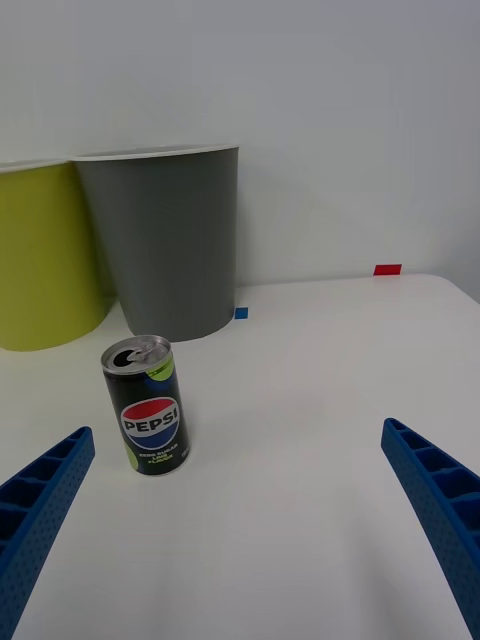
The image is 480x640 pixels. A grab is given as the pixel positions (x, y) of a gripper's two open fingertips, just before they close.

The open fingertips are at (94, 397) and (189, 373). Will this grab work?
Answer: Yes

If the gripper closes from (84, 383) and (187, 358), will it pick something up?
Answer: Yes

